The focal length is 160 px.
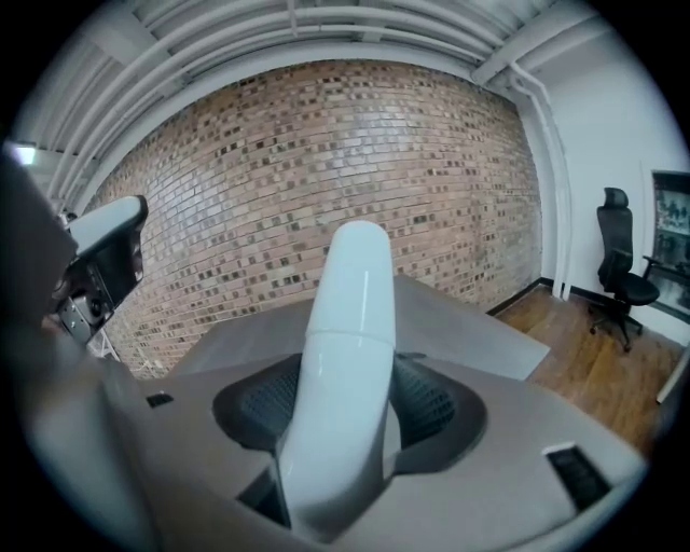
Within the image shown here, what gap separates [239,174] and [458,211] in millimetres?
1487

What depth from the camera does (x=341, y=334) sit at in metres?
0.10

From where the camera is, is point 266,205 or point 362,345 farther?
point 266,205

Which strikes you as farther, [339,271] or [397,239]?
[397,239]

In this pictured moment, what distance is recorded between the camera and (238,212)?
0.83m

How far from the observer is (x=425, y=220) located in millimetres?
988

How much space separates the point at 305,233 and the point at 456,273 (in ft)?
3.73

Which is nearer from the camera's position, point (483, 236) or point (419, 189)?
point (419, 189)

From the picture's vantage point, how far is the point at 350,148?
0.83 m

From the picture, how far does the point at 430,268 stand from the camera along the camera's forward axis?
107.0 centimetres

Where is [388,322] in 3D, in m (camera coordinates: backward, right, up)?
(-0.104, 0.029, -0.034)

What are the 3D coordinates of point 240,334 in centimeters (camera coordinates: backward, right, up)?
(-64.1, -47.7, -29.0)

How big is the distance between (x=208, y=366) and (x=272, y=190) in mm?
913

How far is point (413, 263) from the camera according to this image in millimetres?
1043

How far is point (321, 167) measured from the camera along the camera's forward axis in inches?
33.05

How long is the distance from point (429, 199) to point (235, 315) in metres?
1.53

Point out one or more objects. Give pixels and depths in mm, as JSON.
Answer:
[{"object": "white tube", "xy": [347, 325], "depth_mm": 98}, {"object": "table", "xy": [474, 340], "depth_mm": 365}]

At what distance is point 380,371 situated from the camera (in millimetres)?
87
